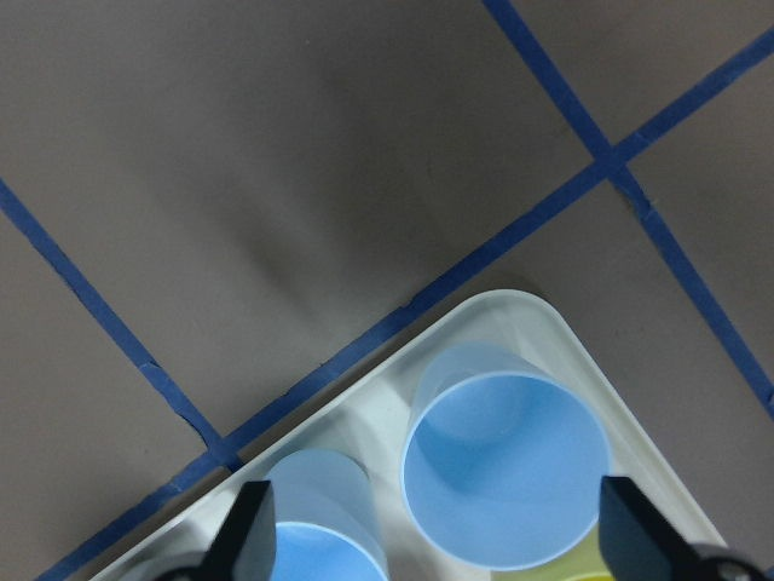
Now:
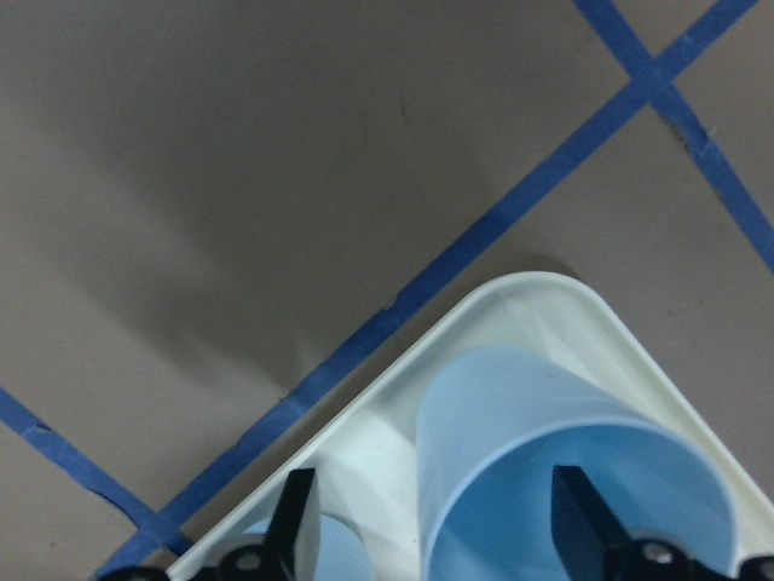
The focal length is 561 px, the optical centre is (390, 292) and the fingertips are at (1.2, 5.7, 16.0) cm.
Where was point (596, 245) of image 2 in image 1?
[562, 276]
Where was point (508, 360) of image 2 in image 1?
[488, 352]
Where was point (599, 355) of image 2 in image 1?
[558, 358]
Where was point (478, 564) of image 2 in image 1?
[445, 488]
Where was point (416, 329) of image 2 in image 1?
[424, 324]
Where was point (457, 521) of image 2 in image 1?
[431, 452]
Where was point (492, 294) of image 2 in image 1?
[480, 304]
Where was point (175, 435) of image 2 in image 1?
[244, 382]
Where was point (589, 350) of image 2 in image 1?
[551, 354]
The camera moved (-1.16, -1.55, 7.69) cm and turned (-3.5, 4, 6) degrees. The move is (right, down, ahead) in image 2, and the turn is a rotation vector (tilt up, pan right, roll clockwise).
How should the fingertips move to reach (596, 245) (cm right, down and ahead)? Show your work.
Same point in image 1: (562, 276)
Lens distortion: small
Without the rotation = (562, 276) rotated by (3.5, -4, -6) degrees = (516, 227)
Shift in x = 516 - 596 = -80 px
Pixels from centre = 516 - 390 = 126 px
Depth = (focal length * move right - pixels from centre * move ahead) / shift = (561 * (-1.16) - 126 * 7.69) / (-80) = (-650.76 - 968.94) / (-80) = -1619.7 / (-80) = 20.2 cm
Right of the camera = (x - centre x) * depth / focal length = (596 - 390) * 20.2 / 561 = 7.4 cm
Down from the camera = (y - centre y) * depth / focal length = (245 - 292) * 20.2 / 561 = -1.7 cm
Offset = (right, down, depth) - fingertips = (7.4, -1.7, 20.2) - (1.2, 5.7, 16.0) = (6.2, -7.4, 4.2) cm
Would closing now pinch that exact spot? no
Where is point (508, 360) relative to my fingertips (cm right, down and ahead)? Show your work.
Same point in image 1: (488, 352)
Lens distortion: small
Without the rotation = (488, 352) rotated by (3.5, -4, -6) degrees = (452, 309)
Shift in x = 452 - 508 = -56 px
Pixels from centre = 452 - 390 = 62 px
Depth = (focal length * move right - pixels from centre * move ahead) / shift = (561 * (-1.16) - 62 * 7.69) / (-56) = (-650.76 - 476.78) / (-56) = -1127.54 / (-56) = 20.1 cm
Right of the camera = (x - centre x) * depth / focal length = (508 - 390) * 20.1 / 561 = 4.2 cm
Down from the camera = (y - centre y) * depth / focal length = (360 - 292) * 20.1 / 561 = 2.4 cm
Offset = (right, down, depth) - fingertips = (4.2, 2.4, 20.1) - (1.2, 5.7, 16.0) = (3.0, -3.3, 4.1) cm
Would closing now pinch that exact spot? no
